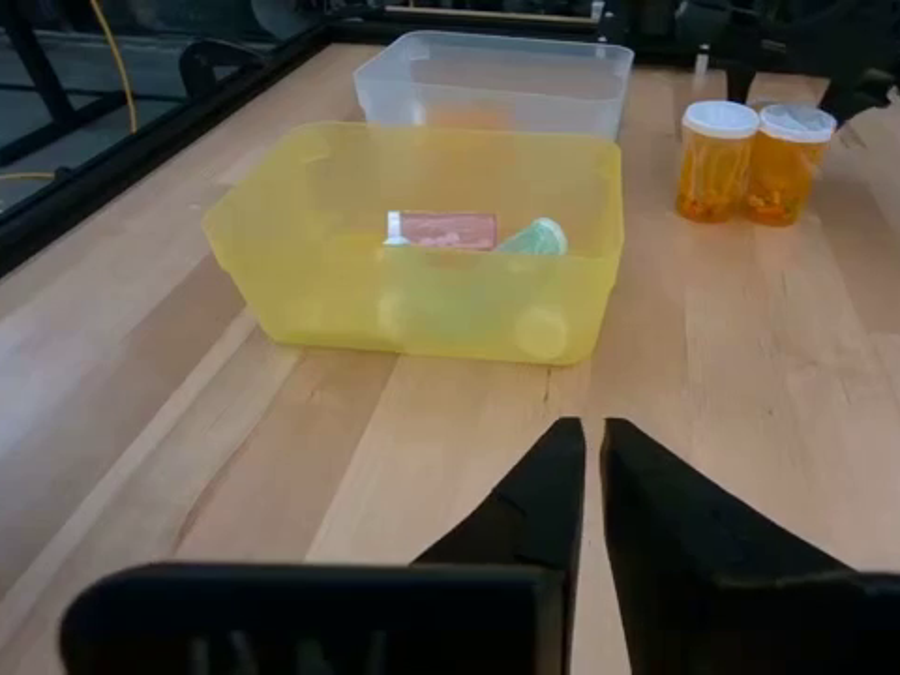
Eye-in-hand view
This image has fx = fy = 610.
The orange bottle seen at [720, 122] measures forty millimetres across.
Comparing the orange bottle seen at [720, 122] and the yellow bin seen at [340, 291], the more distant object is the orange bottle.
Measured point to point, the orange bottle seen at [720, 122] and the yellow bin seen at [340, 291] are two hundred fifty-three millimetres apart.
